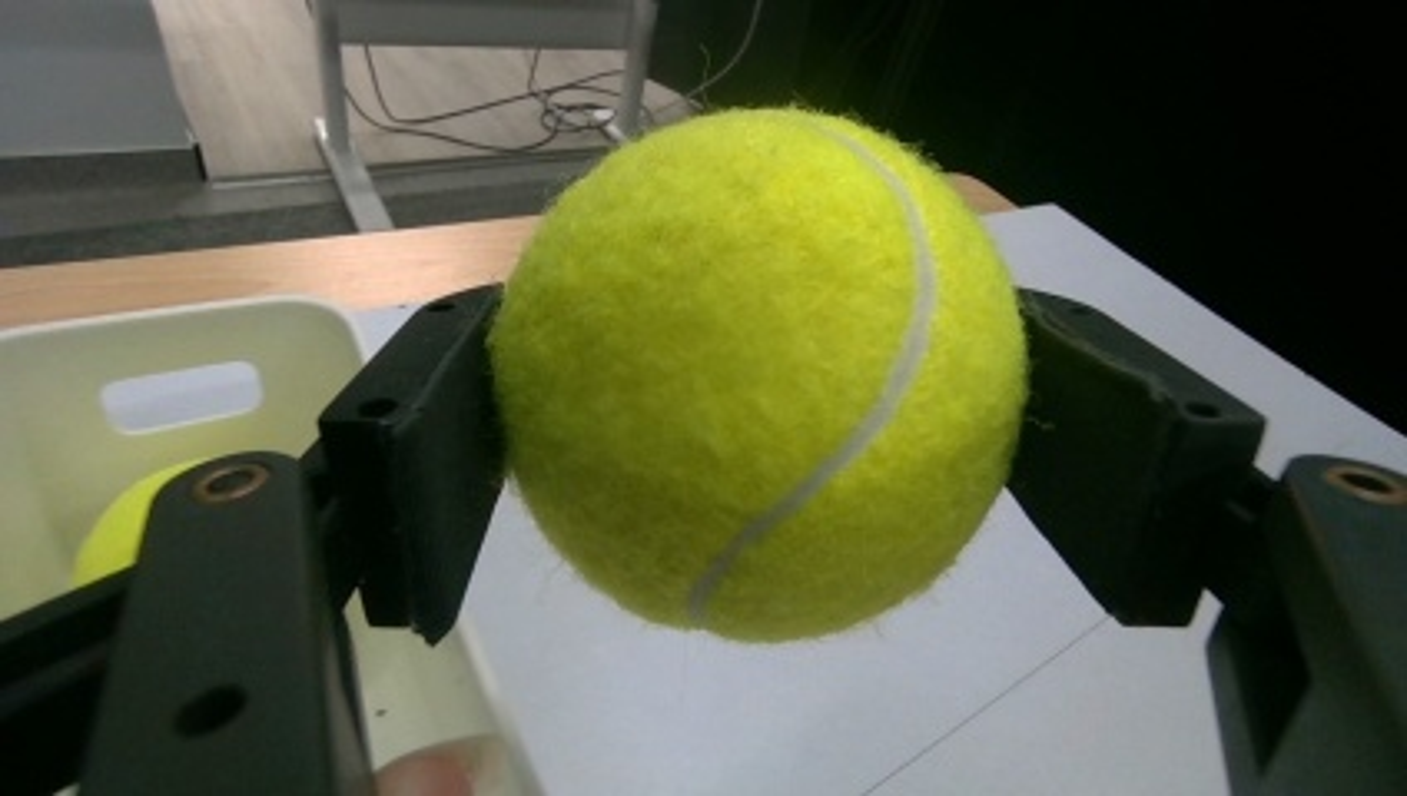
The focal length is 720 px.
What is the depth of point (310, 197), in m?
1.624
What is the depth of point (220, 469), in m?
0.074
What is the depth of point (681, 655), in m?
0.263
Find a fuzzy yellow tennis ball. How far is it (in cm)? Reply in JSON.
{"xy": [758, 339], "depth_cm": 7.6}
